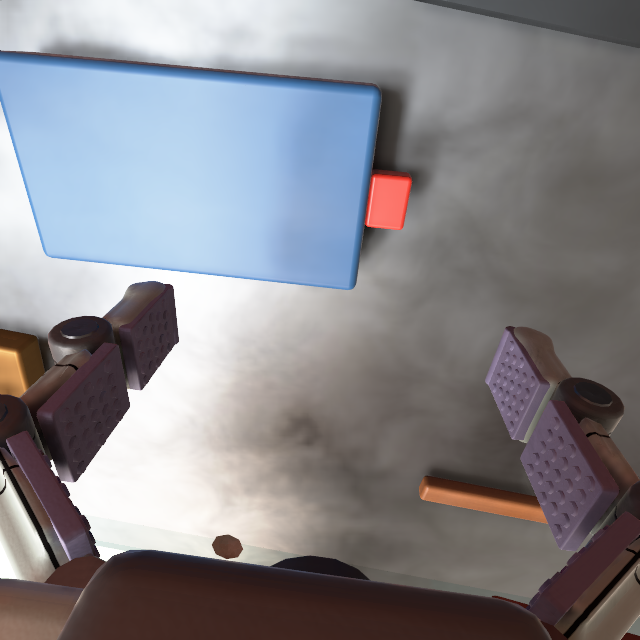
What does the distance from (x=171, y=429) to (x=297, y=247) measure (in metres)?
0.191

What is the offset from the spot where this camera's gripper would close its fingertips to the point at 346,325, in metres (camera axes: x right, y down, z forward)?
(0.011, -0.001, 0.111)

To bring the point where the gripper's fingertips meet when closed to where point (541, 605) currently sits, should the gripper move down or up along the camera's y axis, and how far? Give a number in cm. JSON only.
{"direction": "down", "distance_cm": 4.0}

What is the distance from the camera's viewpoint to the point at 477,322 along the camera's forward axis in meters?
0.242

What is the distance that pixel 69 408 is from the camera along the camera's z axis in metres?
0.090

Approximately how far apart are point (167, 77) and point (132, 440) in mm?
260

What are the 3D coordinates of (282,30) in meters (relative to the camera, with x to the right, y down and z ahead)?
(-0.016, -0.123, 0.177)

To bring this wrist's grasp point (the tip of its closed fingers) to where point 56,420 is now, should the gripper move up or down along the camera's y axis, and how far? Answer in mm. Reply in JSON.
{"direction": "down", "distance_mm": 17}

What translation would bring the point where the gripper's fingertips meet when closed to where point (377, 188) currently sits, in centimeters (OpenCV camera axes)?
(2.0, -6.1, 4.3)

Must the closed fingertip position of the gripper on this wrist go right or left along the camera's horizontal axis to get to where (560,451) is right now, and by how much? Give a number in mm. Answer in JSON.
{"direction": "right", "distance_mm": 51}

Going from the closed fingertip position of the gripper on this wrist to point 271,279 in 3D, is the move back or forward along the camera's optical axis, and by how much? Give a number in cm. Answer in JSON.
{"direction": "forward", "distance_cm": 6.7}

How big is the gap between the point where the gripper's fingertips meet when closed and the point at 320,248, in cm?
6.8

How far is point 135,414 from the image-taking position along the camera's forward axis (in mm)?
307

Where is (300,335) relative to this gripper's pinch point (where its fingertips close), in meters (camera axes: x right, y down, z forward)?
(-0.017, 0.006, 0.118)

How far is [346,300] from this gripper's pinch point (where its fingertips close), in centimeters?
10.4

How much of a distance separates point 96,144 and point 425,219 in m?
0.156

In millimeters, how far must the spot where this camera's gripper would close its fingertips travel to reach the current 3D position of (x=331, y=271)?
68

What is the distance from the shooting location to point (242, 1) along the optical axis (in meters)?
0.173

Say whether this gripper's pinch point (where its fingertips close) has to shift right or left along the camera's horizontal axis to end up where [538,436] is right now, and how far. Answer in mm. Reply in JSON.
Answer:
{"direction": "right", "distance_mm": 51}

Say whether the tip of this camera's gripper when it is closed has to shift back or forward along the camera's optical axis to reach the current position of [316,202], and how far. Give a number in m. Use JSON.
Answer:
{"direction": "forward", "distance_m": 0.045}
